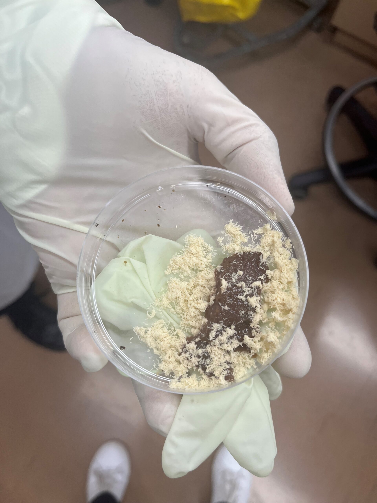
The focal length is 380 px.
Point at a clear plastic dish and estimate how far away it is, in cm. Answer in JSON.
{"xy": [172, 220], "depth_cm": 15.5}
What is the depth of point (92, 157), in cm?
15.7
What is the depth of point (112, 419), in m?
0.204
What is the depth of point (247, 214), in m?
0.149
